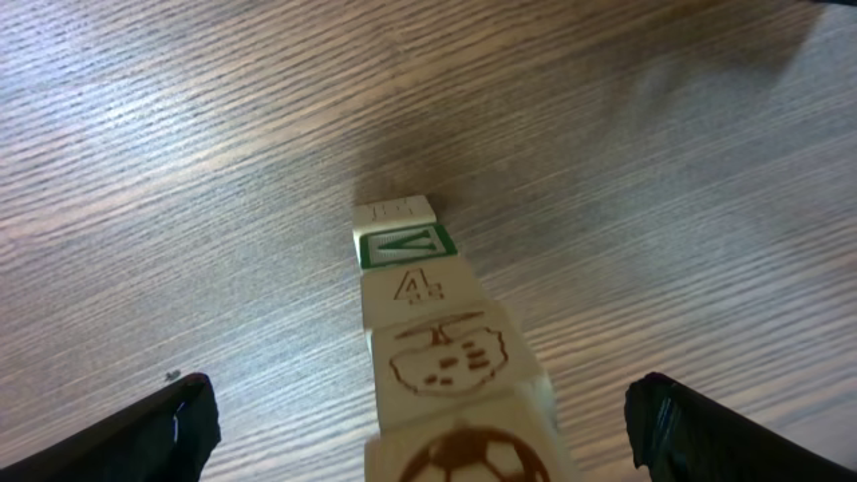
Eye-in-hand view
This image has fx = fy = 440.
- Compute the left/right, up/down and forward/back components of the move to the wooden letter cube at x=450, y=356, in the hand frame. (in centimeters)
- 0.5 centimetres right, then 1.4 centimetres up, then 0.4 centimetres back
